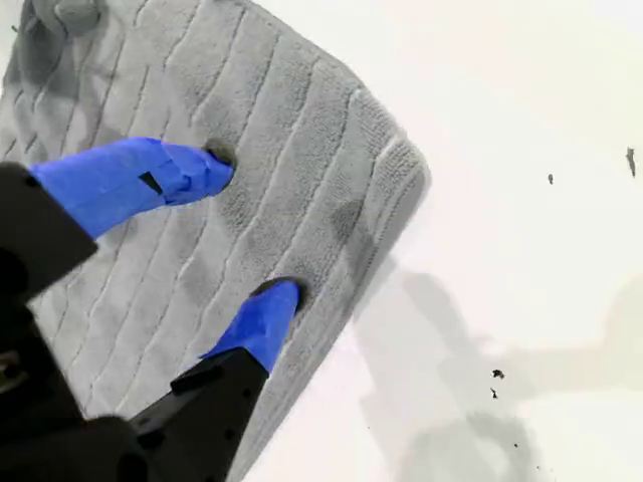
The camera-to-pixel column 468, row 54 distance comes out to 16.8 cm.
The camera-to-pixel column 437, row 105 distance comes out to 17.7 cm.
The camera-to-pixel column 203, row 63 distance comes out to 21.7 cm.
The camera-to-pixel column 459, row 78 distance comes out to 17.1 cm.
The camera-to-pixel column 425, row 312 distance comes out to 18.8 cm.
